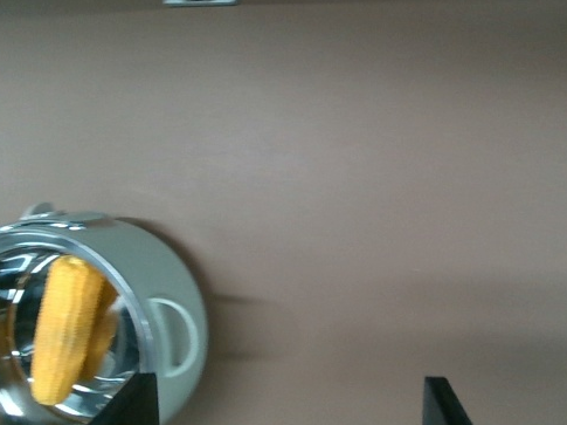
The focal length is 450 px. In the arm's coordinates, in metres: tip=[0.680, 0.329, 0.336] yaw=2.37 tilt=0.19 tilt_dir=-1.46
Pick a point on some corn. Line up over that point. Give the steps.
Corn: at (73, 289)
Where the gripper would land: (356, 276)
Offset right in the picture ≈ -0.265 m
Offset up in the picture ≈ -0.003 m
Picture right, in the arm's axes = (cos(yaw), sin(yaw)) = (cos(2.37), sin(2.37)) = (-0.717, 0.697)
Picture up, in the arm's axes = (-sin(yaw), cos(yaw)) = (-0.697, -0.717)
Move = offset right · picture right + offset up · picture up = -0.265 · (-0.717, 0.697) + (-0.003) · (-0.697, -0.717) = (0.192, -0.183) m
Goal = tip + move = (0.680, 0.329) + (0.192, -0.183) = (0.872, 0.146) m
Distance to move = √(0.192² + (-0.183)²) = 0.265 m
Lined up already (within 0.02 m)? 0.265 ≥ 0.02, so no
